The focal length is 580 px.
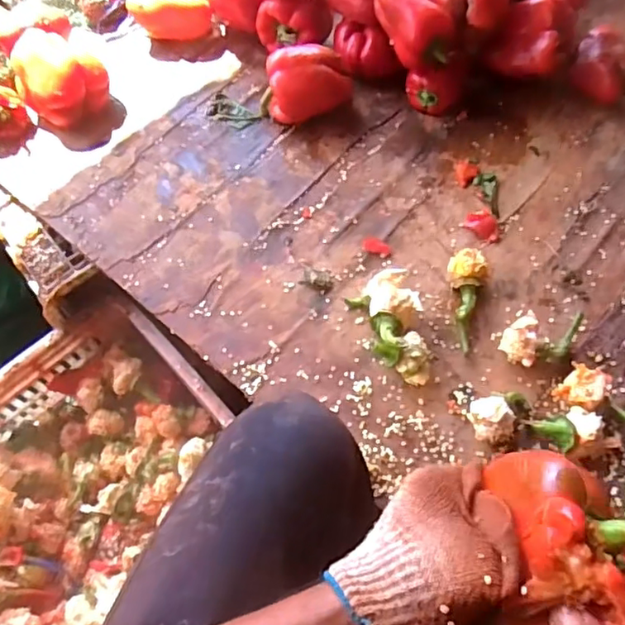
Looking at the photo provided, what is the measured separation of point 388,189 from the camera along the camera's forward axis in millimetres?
696

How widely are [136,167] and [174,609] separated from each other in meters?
0.537

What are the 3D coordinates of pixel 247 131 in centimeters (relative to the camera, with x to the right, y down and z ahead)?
(-8.4, -23.4, 75.3)

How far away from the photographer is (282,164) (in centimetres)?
72.8

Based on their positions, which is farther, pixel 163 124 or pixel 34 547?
pixel 163 124

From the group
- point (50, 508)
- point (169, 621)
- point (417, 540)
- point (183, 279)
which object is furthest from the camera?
point (50, 508)

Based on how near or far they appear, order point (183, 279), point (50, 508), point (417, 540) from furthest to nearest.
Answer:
point (50, 508) > point (183, 279) > point (417, 540)

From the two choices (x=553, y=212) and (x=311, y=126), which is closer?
(x=553, y=212)

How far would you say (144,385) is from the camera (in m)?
0.748

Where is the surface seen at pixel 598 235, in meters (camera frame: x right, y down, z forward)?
(0.321, -0.087, 0.653)

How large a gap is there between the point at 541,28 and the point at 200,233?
0.478 metres

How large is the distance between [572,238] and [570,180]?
8.3cm

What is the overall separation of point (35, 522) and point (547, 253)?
670mm

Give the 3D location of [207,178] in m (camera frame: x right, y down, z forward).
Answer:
(-0.130, -0.165, 0.720)

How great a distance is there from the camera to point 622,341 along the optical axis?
0.594 meters

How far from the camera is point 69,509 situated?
2.371 ft

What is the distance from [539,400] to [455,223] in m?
0.219

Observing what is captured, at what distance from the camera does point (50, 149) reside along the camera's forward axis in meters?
0.769

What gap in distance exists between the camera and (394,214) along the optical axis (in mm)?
678

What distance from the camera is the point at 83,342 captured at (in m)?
0.750

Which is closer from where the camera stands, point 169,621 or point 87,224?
point 169,621

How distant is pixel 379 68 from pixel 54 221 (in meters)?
0.453

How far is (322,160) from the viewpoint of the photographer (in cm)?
72.7
